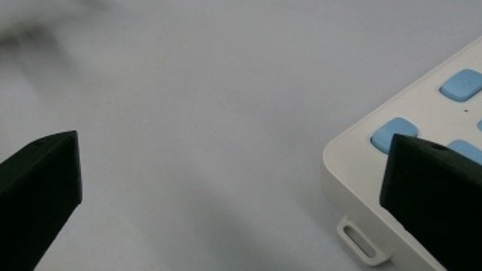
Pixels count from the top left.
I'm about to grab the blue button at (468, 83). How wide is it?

1.2 centimeters

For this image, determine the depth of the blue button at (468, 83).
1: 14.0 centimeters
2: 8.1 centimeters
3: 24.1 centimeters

1

